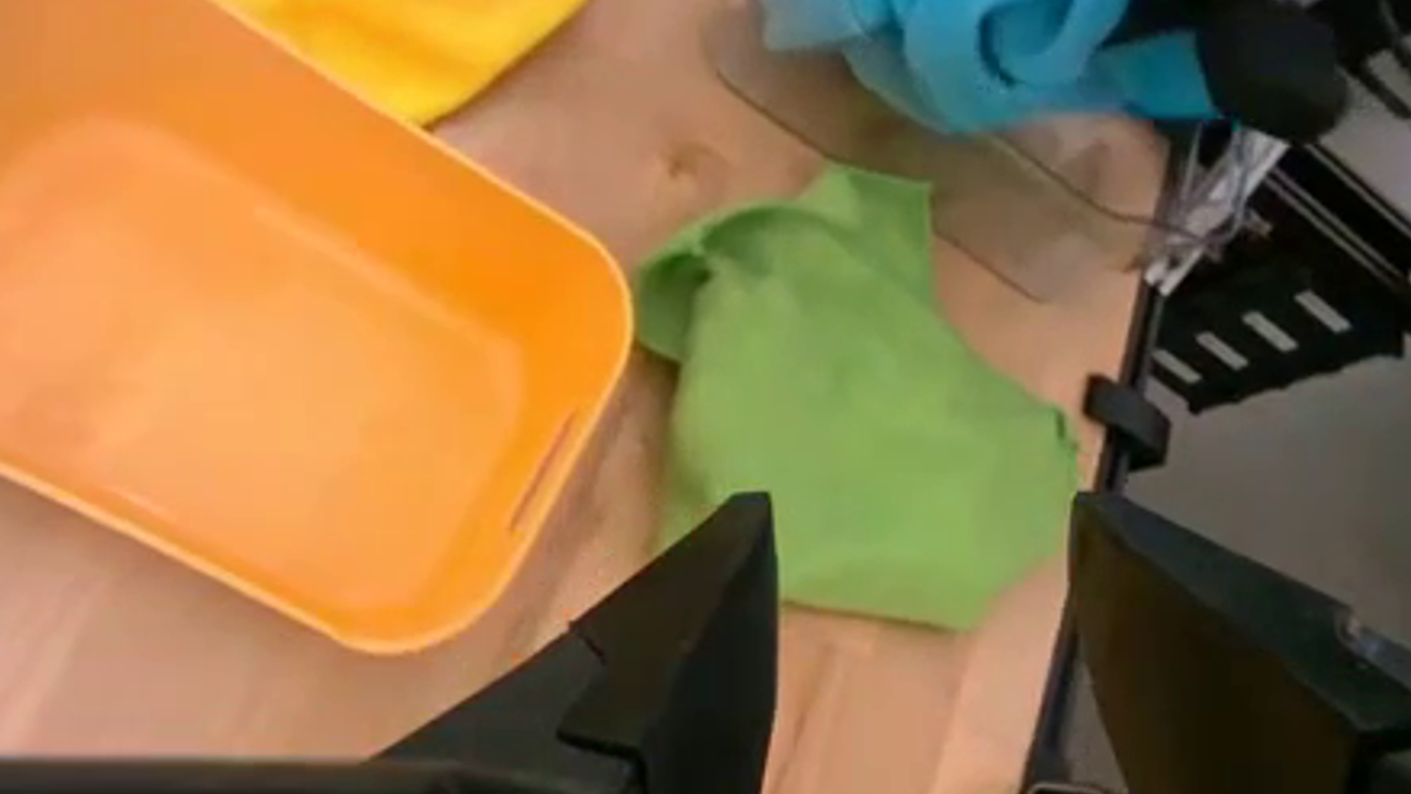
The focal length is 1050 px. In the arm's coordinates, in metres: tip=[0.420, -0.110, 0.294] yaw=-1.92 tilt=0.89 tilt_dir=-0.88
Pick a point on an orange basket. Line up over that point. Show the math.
Orange basket: at (210, 332)
Where the gripper would land: (387, 722)
Offset right in the image ≈ -0.075 m
Offset up in the image ≈ 0.122 m
Image right, in the arm's axes = (cos(yaw), sin(yaw)) = (cos(-1.92), sin(-1.92)) = (-0.342, -0.940)
Image up, in the arm's axes = (-sin(yaw), cos(yaw)) = (0.940, -0.342)
Move = offset right × image right + offset up × image up = -0.075 × (-0.342, -0.940) + 0.122 × (0.940, -0.342) = (0.140, 0.029) m
Goal = tip + move = (0.420, -0.110) + (0.140, 0.029) = (0.560, -0.081) m
Length of the move = √(0.140² + 0.029²) = 0.143 m
Already lined up (within 0.02 m)? 0.143 ≥ 0.02, so no
